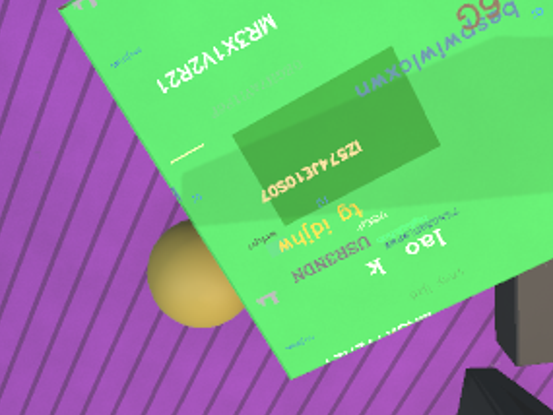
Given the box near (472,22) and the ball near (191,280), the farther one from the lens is the ball.
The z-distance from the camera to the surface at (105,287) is 28.0 cm.
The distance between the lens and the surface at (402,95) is 16.9 cm.
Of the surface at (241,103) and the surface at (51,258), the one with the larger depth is the surface at (51,258).
